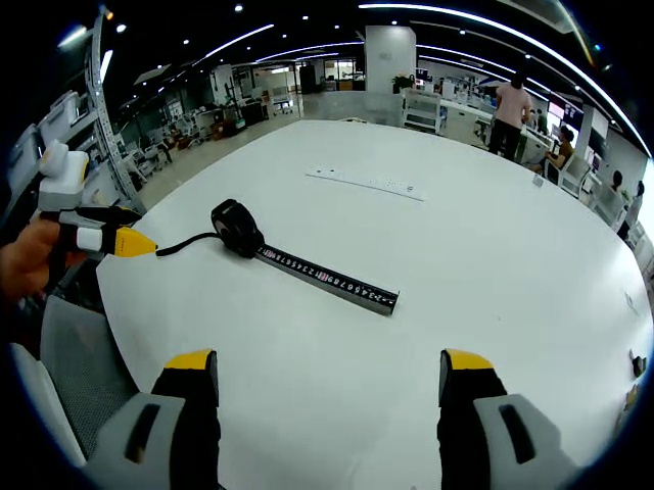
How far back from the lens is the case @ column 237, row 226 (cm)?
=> 29.9
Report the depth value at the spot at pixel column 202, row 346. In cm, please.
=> 23.1
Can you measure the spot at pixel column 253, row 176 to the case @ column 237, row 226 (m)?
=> 0.315
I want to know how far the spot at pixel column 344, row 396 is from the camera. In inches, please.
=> 7.6
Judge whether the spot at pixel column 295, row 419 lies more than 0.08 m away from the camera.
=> yes
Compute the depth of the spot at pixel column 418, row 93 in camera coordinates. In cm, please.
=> 209.9
